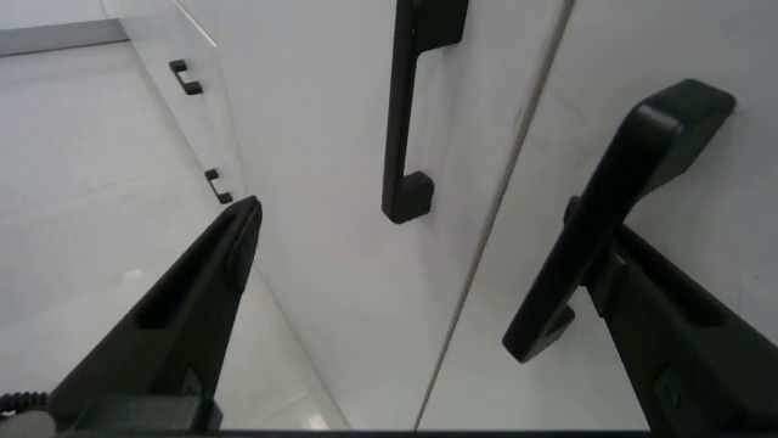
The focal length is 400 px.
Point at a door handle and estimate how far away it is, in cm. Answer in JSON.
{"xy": [669, 128], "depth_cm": 7.0}
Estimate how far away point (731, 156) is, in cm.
7.8
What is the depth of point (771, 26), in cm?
6.6
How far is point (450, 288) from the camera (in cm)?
18.8
